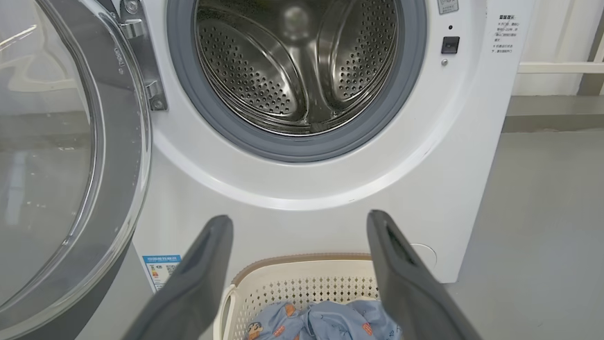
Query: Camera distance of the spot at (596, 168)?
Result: Estimated at 102.1 centimeters.
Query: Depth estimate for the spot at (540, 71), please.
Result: 128.6 centimeters from the camera.
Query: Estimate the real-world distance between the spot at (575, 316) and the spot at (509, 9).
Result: They're about 54.0 centimeters apart.
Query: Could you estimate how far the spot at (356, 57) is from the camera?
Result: About 47.1 centimeters.
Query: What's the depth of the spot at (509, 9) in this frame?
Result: Approximately 39.6 centimeters.
